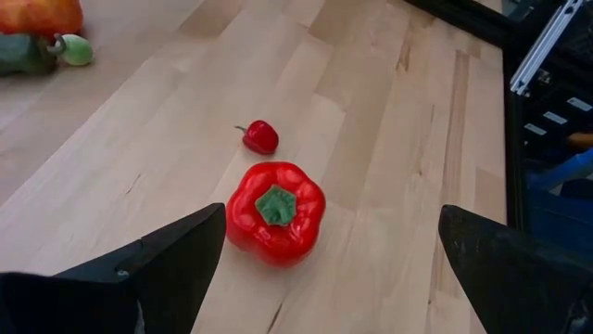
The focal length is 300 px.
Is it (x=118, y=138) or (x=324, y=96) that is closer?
(x=118, y=138)

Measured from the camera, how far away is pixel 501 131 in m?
0.438

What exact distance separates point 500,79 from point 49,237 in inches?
24.97

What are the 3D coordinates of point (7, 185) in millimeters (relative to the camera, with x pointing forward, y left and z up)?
(244, 240, -12)

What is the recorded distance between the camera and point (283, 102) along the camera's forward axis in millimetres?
356

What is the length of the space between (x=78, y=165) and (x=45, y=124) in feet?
0.174

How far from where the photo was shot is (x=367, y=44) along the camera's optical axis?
449 millimetres

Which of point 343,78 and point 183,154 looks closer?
point 183,154

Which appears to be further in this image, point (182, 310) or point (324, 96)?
point (324, 96)

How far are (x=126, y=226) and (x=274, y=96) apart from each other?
20.7cm

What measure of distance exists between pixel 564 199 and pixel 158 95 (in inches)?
24.05

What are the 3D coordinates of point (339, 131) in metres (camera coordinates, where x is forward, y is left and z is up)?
(0.359, -0.048, 0.047)

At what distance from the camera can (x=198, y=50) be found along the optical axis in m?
0.360

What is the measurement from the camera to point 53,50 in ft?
0.937

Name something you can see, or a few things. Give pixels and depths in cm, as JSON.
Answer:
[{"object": "red pepper", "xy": [275, 211], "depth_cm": 21.2}]

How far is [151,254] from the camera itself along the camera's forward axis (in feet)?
0.232

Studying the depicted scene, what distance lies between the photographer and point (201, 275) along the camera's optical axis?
0.098 m

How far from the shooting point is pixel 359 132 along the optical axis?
366 millimetres
